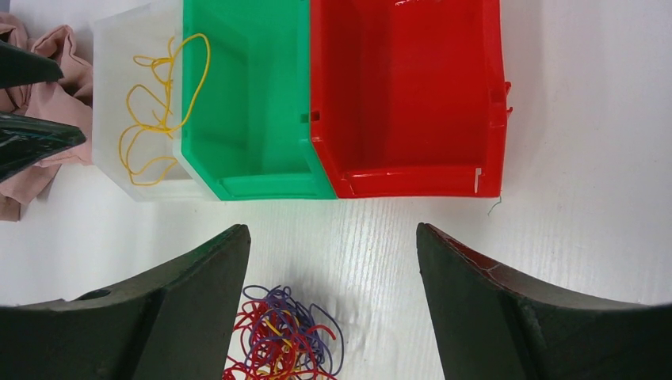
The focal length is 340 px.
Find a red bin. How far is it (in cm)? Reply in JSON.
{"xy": [409, 87], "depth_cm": 28.6}
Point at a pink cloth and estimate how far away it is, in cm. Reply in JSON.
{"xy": [57, 102], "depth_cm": 40.9}
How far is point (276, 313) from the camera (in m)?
0.28
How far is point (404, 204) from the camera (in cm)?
28.8
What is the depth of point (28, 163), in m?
0.23
